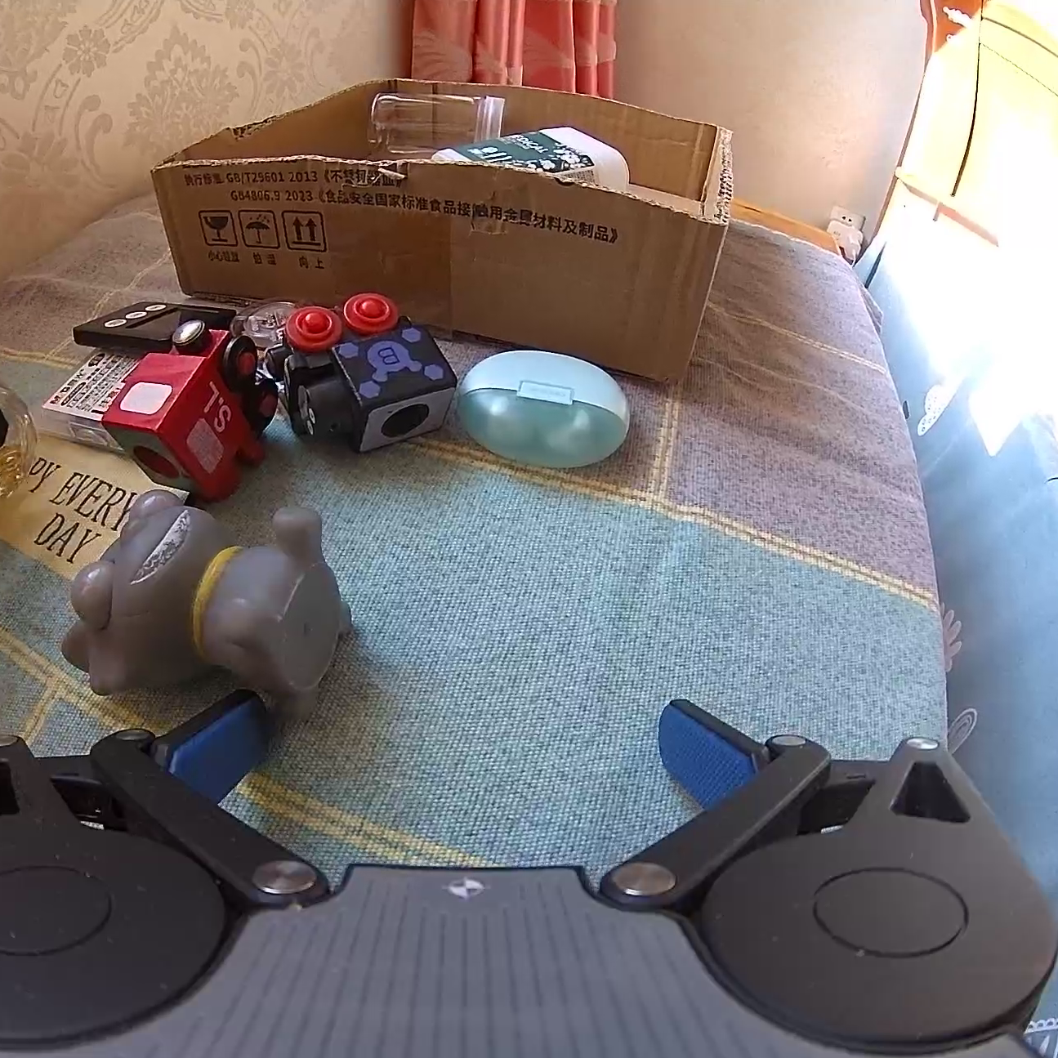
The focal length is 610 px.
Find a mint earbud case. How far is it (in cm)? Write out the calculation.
Location: (542, 408)
Endpoints: (457, 393), (629, 425)
Apparent size = sqrt((629 - 457)**2 + (425 - 393)**2) = 175 px
Actual size ~ 5.9 cm
Depth = focal length * actual size / apparent size = 610 * 5.9 / 175 = 20.6 cm
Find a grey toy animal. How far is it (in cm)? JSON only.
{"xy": [215, 595], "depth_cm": 13.0}
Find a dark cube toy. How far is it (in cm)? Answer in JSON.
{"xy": [370, 383], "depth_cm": 18.4}
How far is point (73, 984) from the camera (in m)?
0.04
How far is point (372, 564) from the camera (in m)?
0.18
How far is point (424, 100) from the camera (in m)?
0.33
